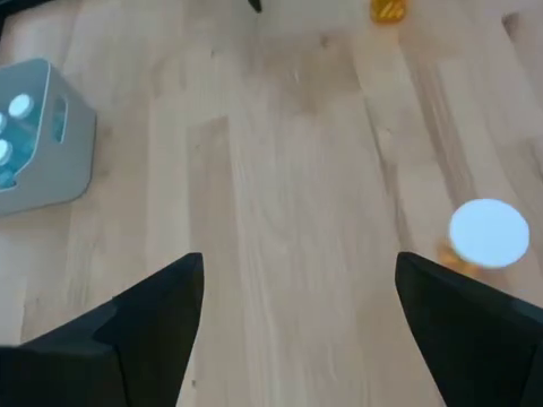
[request] Can you measure pixel <108, 110> to pixel <26, 51>? Answer in millimeters.
[reply] about 203 millimetres
[request] Out of pixel <319, 165> and pixel <10, 36>, which is closer in?
[reply] pixel <319, 165>
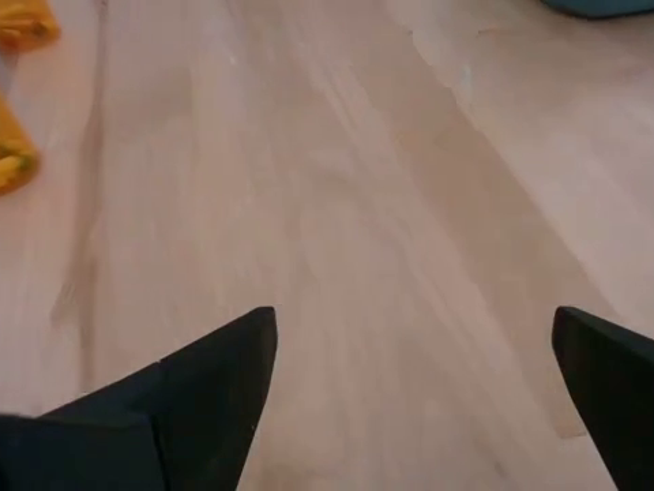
[request] Can you measure pixel <177, 389> to pixel <537, 49>? Answer in millimeters.
[reply] about 306 millimetres
[request] Out of pixel <177, 389> and pixel <653, 227>, which is closer in?
[reply] pixel <177, 389>
